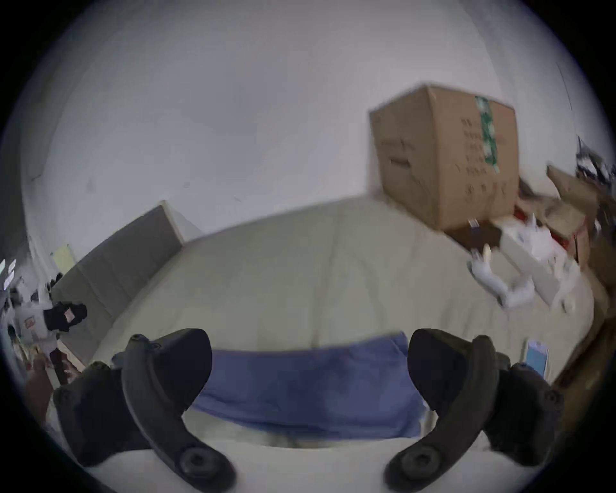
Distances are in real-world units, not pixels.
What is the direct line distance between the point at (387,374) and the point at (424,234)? 0.507 m
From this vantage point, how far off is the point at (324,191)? 1.086 m
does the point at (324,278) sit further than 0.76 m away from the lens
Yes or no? No
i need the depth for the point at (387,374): 0.239 m
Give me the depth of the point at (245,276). 0.627 m
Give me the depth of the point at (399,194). 0.817 m
